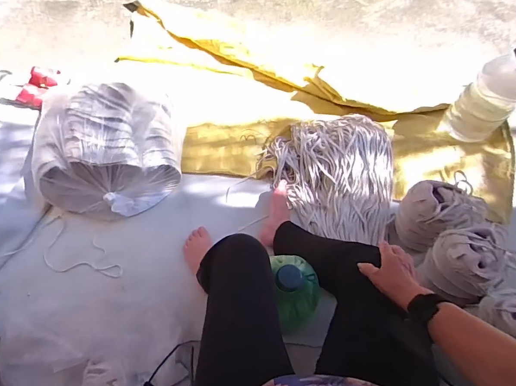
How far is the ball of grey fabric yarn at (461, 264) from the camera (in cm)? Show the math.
Endpoints: (489, 224), (436, 292)
True span ≈ 19.4 cm
Span in the image = √((489 − 436)² + (292 − 224)²) = 86 px
Focal length ≈ 330 px
Distance = focal length × true span ÷ span in the image = 330 × 19.4 ÷ 86 = 74.4 cm
